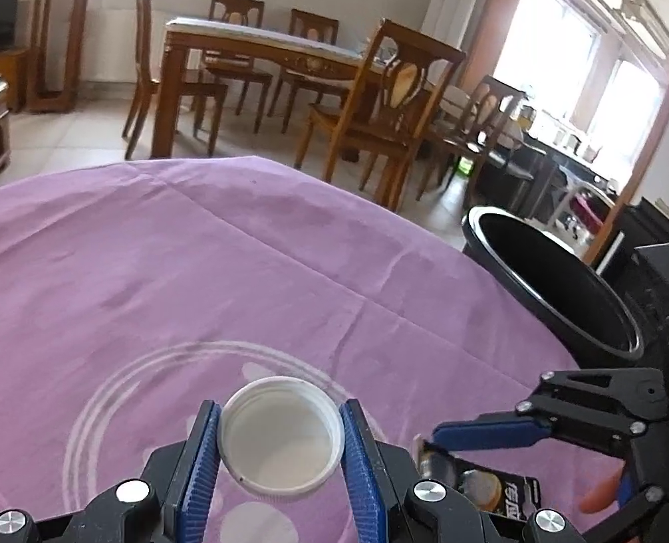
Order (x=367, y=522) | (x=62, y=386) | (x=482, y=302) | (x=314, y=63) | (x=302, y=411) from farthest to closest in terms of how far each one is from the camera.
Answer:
(x=314, y=63), (x=482, y=302), (x=62, y=386), (x=302, y=411), (x=367, y=522)

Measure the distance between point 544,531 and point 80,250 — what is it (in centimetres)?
26.8

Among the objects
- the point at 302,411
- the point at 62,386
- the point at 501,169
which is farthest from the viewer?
the point at 501,169

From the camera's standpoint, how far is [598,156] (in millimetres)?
3789

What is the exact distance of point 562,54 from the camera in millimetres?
3642

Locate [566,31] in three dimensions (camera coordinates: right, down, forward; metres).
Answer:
(2.685, -2.738, 3.497)

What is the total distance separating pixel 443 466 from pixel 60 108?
3363 millimetres

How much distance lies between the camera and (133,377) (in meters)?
0.168

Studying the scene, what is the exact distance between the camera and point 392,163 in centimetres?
217.8

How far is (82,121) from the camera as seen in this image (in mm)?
2348

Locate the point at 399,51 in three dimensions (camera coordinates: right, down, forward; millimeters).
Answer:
(303, -943, 1567)

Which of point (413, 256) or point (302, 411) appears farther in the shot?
point (413, 256)

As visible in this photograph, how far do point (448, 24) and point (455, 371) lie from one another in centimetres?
371.8

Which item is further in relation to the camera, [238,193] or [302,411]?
[238,193]

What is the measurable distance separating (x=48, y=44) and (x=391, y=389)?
11.735 ft

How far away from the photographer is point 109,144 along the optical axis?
213.9cm

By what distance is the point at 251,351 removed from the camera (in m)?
0.206

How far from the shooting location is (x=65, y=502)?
0.357ft

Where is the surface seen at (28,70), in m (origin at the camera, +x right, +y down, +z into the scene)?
(-2.216, -1.643, 2.203)

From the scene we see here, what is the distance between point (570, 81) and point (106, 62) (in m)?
4.731

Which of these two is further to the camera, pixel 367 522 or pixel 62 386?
pixel 62 386

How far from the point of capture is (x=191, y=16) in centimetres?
276.4

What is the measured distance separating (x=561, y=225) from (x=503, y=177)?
1.099m
